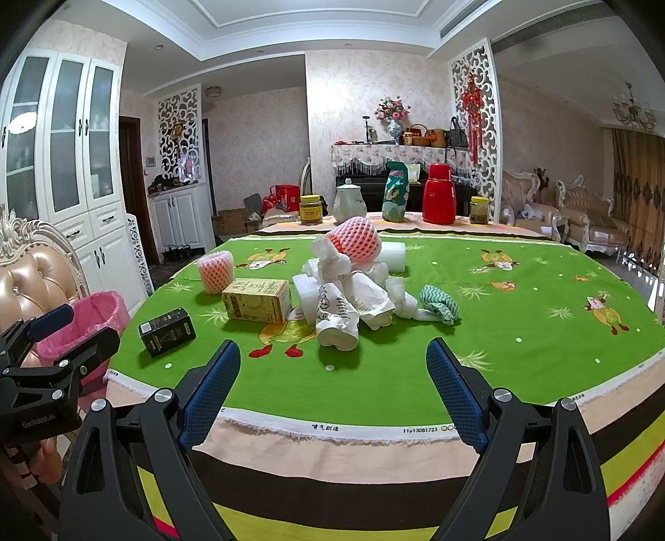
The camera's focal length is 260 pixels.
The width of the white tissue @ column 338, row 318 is 2 in.
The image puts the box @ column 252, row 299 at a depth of 14 in.
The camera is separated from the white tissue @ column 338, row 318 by 12 in.
